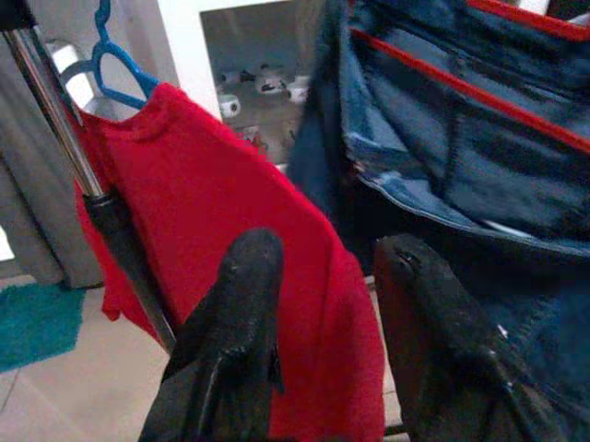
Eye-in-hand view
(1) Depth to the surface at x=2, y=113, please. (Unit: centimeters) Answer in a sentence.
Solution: The distance between the camera and the surface at x=2, y=113 comes out to 81.8 cm.
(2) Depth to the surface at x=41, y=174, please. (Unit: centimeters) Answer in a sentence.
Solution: The distance between the camera and the surface at x=41, y=174 comes out to 89.2 cm.
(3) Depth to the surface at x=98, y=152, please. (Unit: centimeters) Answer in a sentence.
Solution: The distance between the camera and the surface at x=98, y=152 comes out to 27.5 cm.
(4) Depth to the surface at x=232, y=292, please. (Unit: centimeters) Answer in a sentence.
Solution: The distance between the camera and the surface at x=232, y=292 comes out to 6.9 cm.
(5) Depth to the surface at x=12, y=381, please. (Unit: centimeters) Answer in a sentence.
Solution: The distance between the camera and the surface at x=12, y=381 comes out to 94.7 cm.
